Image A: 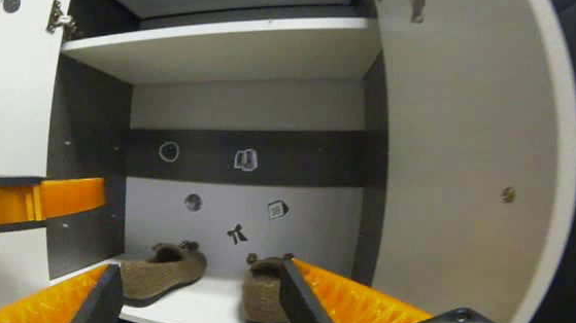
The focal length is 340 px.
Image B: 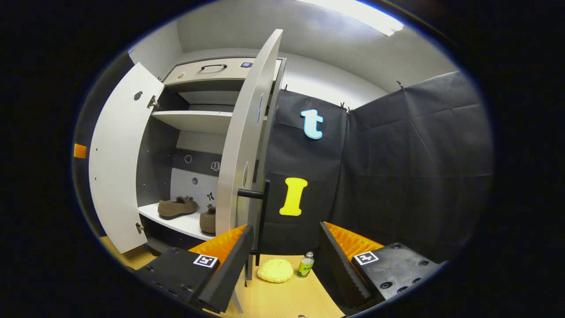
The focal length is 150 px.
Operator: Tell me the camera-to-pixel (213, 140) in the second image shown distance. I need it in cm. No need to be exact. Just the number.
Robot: 63
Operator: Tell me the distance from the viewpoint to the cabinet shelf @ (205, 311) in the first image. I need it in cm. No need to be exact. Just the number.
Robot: 44
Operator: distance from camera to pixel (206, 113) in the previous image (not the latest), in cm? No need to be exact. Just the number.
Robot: 65
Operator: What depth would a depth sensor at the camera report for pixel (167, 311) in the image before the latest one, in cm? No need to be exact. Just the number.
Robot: 42
